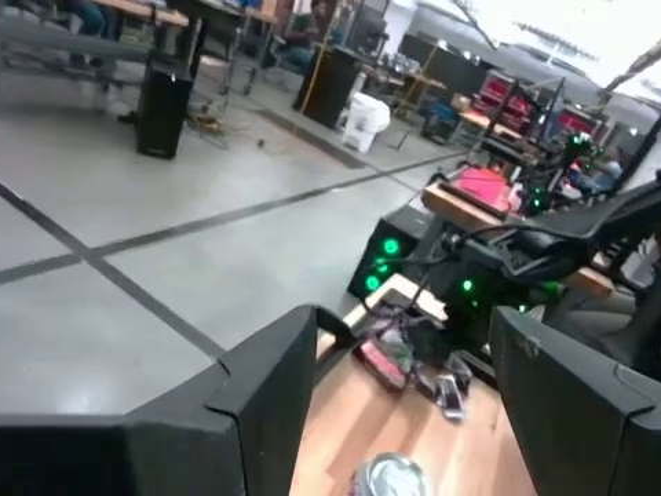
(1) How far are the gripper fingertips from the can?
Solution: 270 millimeters
